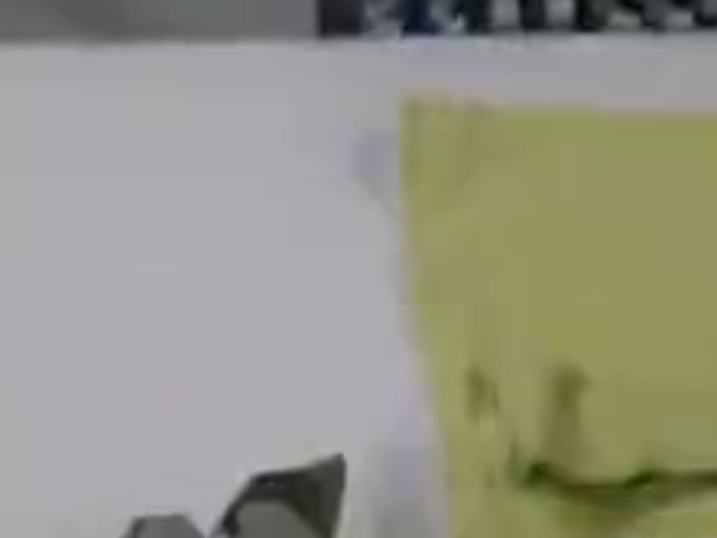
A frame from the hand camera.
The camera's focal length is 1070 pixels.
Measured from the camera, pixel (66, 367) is 12.3 in away.
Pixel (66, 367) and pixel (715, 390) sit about 7.1 in from each other.
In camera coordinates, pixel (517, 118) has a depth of 17.7 in.
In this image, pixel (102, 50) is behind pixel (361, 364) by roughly 9.7 in.
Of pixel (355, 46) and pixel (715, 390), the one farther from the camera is pixel (355, 46).
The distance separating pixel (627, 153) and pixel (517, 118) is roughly 2.1 in.
